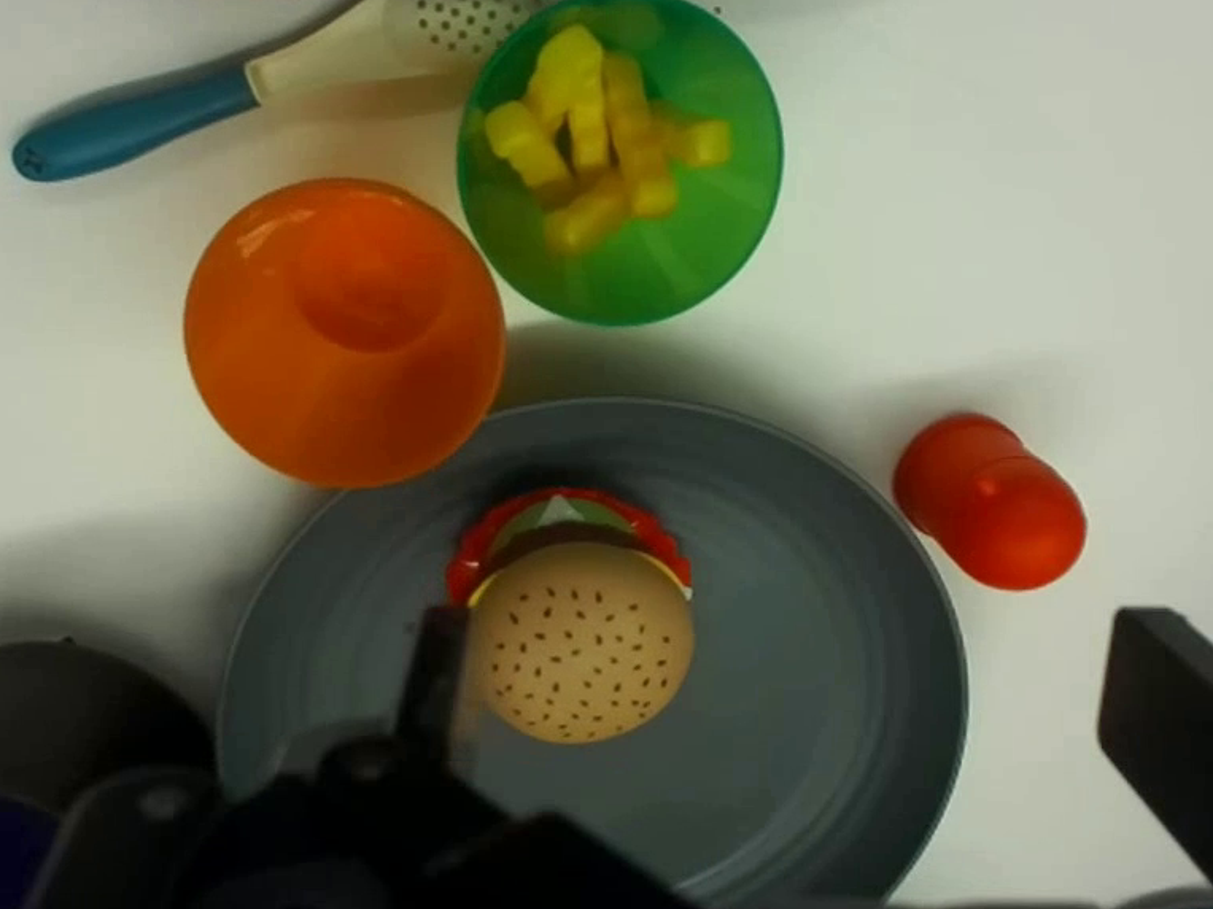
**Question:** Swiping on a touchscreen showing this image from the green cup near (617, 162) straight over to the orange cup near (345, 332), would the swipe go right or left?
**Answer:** Left.

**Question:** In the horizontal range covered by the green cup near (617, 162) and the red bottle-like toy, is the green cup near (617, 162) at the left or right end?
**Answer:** Left.

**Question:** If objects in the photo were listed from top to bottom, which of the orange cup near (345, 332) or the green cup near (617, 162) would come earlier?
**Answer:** The green cup.

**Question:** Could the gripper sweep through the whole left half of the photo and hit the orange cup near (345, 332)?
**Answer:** Yes.

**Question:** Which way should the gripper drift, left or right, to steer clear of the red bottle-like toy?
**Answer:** Left.

